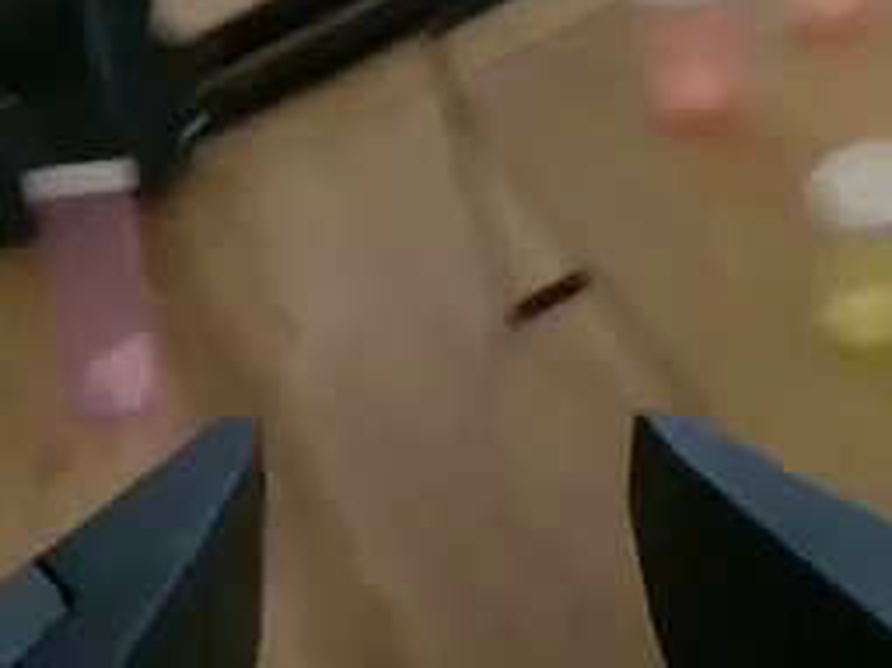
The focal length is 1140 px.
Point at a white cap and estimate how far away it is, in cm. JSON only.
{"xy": [876, 187], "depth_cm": 27.5}
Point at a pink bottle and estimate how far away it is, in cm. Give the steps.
Pixel: (82, 194)
Edge pixels: (78, 167), (116, 419)
Size in the image = √((116 - 78)² + (419 - 167)²) = 255 px
True size ≈ 5.9 cm
Depth = focal length · true size / size in the image = 1140 · 5.9 / 255 = 26.4 cm
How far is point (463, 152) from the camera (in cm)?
61.3
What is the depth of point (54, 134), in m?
0.27
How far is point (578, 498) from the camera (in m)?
0.47
